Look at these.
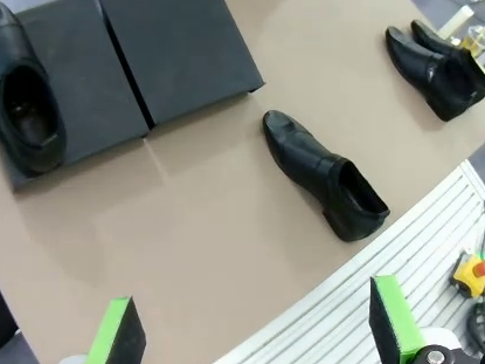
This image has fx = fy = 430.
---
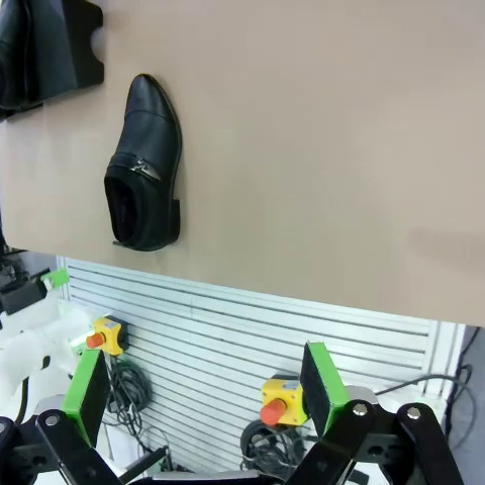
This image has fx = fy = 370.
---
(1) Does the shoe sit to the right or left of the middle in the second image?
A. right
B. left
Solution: B
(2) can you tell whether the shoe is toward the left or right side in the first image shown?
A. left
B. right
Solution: B
